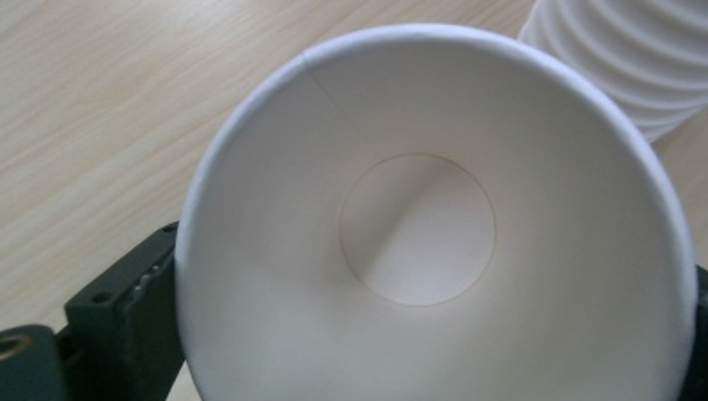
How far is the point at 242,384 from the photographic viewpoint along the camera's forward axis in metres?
0.068

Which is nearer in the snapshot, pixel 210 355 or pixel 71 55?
pixel 210 355

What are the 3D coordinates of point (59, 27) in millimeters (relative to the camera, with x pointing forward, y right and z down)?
(220, -170, -100)

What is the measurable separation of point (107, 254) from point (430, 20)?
212 millimetres

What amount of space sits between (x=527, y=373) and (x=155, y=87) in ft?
0.714

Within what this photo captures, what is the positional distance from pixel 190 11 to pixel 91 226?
0.445 feet

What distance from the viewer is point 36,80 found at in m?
0.207

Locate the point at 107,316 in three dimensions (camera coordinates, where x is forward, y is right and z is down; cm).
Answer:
(5.2, -3.4, 1.6)

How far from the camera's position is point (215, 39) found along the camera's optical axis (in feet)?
0.722

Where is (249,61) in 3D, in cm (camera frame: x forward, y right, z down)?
(21.5, -5.8, -7.8)

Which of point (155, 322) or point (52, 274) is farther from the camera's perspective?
point (52, 274)

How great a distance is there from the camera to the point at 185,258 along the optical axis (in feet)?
0.211

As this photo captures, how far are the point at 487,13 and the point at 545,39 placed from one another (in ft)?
0.235

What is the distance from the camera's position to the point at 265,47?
21.9cm

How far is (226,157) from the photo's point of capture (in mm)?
63

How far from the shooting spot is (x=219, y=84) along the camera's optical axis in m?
0.210

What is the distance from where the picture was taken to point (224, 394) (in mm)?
65

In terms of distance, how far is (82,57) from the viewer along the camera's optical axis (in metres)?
0.214

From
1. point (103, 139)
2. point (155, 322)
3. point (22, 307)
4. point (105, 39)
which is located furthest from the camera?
point (105, 39)

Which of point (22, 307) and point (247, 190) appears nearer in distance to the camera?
point (247, 190)

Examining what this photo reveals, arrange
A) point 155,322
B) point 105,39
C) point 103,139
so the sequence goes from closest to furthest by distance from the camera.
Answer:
point 155,322 → point 103,139 → point 105,39

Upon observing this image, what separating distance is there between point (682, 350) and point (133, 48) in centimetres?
25.8

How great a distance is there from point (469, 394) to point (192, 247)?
57 millimetres
